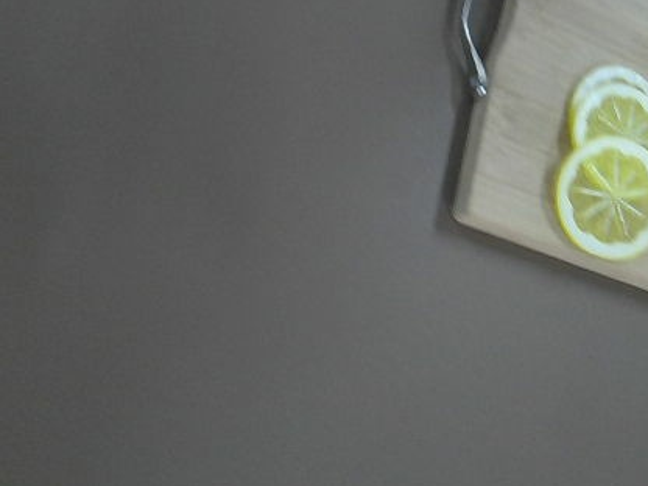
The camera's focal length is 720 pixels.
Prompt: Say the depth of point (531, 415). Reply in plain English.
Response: The camera sees point (531, 415) at a depth of 338 mm.

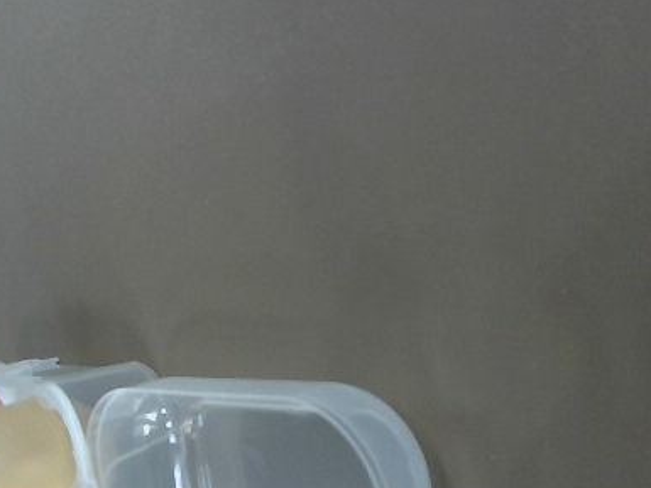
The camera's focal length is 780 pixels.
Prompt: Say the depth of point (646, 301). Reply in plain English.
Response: The camera sees point (646, 301) at a depth of 143 mm.

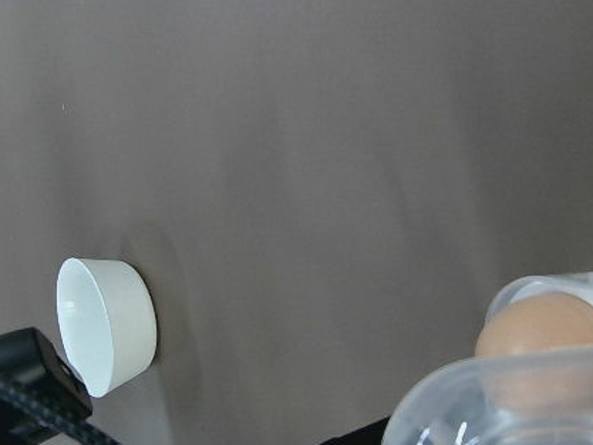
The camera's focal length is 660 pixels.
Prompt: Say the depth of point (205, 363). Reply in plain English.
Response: The camera sees point (205, 363) at a depth of 496 mm.

